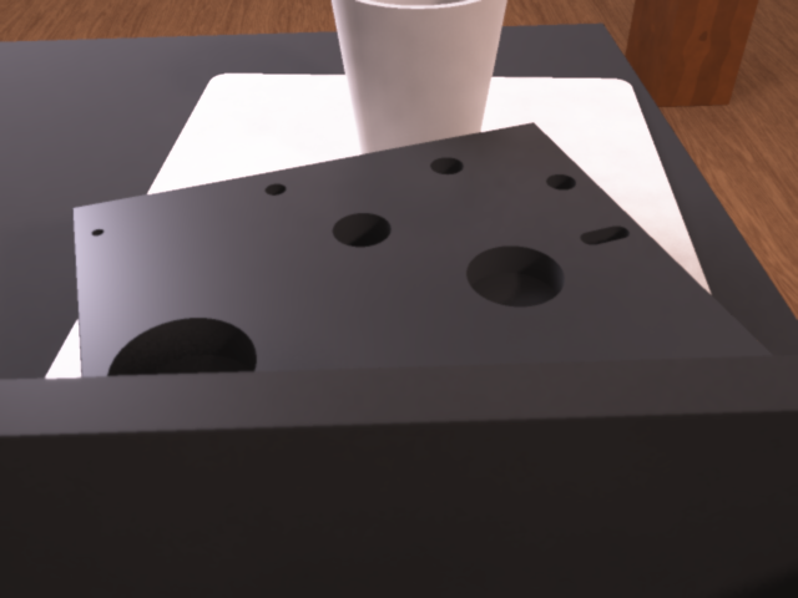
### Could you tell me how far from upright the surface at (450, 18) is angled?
7 deg

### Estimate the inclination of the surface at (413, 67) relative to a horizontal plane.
83 deg

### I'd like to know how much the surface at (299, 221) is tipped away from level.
0 deg

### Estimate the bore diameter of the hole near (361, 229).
2 centimetres

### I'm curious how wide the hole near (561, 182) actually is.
1 centimetre

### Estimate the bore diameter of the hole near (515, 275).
3 centimetres

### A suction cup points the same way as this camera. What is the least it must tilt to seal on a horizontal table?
49 deg

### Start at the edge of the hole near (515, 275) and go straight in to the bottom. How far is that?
1 centimetre

